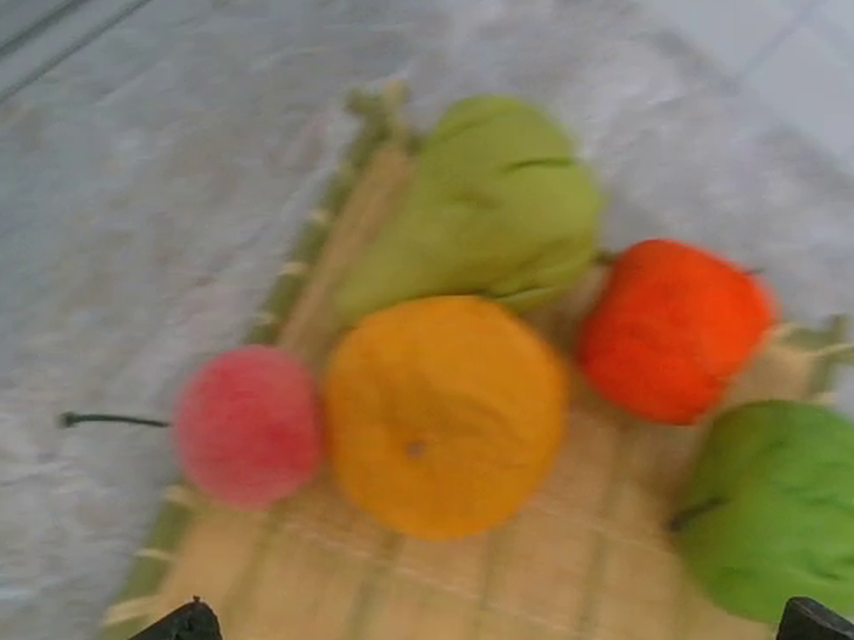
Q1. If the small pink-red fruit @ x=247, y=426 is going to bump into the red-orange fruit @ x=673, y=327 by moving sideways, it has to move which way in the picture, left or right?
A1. Right.

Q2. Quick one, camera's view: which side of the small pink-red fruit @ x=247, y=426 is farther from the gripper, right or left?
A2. Left.

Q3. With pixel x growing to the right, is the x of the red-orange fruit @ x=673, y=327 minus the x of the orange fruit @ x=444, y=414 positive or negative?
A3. Positive.

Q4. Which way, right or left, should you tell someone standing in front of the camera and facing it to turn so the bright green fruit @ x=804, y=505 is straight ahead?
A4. Left.

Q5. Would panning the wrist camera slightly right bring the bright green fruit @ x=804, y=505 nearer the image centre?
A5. Yes.

